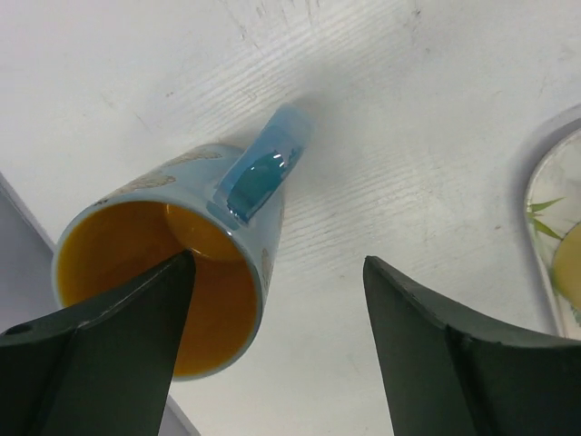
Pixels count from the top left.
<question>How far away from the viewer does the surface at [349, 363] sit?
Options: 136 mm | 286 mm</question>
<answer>286 mm</answer>
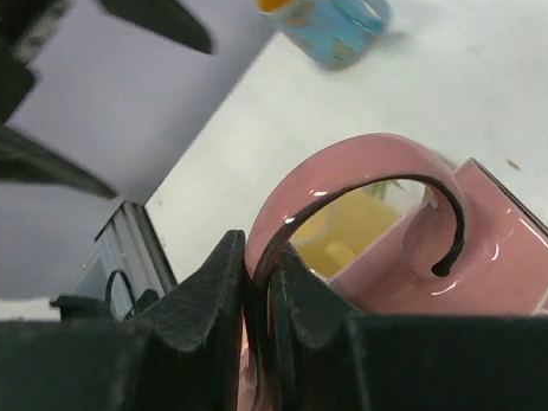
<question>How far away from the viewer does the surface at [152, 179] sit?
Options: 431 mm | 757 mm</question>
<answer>757 mm</answer>
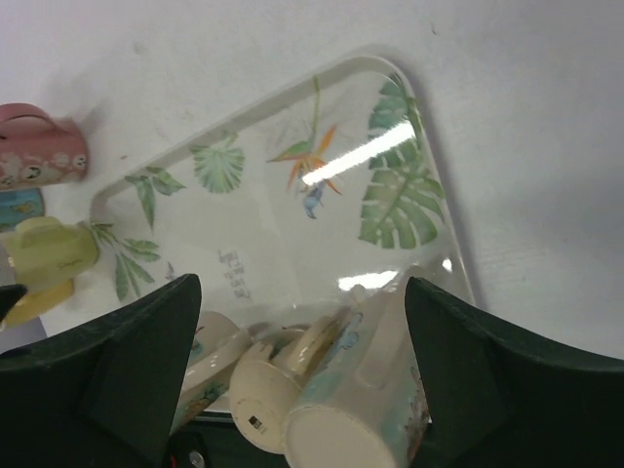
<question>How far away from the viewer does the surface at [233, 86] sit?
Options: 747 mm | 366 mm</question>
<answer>366 mm</answer>
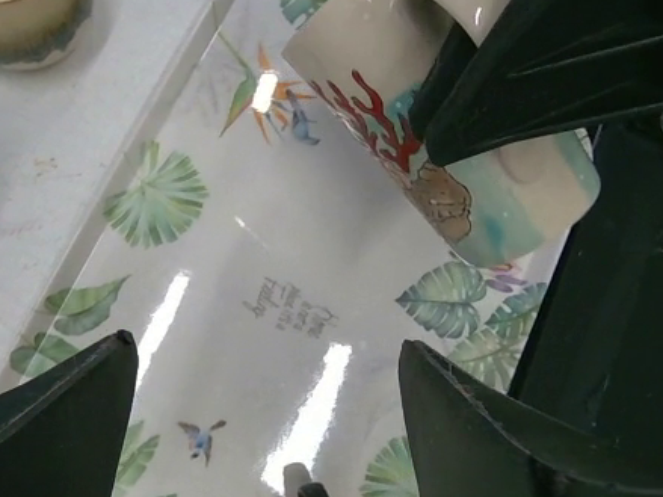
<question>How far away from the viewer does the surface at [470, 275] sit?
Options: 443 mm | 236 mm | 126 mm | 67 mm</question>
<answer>443 mm</answer>
